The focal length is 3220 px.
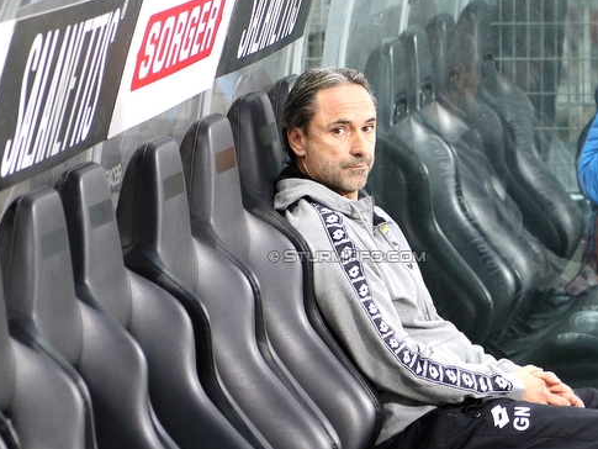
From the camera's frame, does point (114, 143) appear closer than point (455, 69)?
Yes

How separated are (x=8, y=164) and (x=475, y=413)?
190 cm

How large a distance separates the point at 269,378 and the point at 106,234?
0.67 metres

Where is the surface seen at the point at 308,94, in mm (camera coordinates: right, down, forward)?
(20, -266, 6593)

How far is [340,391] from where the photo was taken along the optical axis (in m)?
5.94

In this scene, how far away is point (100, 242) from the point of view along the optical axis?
16.5ft

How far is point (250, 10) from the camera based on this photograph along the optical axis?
21.6ft

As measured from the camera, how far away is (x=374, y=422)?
6.04m

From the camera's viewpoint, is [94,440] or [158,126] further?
[158,126]

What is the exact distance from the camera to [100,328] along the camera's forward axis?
4.89 metres

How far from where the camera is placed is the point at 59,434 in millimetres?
4433

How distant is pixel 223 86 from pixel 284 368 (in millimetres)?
1032

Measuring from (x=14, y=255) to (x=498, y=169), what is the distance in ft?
9.40

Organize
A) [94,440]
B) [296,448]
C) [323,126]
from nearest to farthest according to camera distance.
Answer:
1. [94,440]
2. [296,448]
3. [323,126]

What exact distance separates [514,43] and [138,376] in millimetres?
2516

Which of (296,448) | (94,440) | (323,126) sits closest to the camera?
(94,440)

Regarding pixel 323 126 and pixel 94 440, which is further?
pixel 323 126

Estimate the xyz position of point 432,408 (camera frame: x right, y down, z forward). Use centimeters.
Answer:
(26, 37, 638)

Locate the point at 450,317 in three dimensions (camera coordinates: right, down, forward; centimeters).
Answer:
(35, 22, 749)

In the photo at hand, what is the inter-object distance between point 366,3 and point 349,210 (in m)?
1.02

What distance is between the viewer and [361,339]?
6157 millimetres

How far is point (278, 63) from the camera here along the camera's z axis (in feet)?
24.2

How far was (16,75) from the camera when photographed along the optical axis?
15.3ft
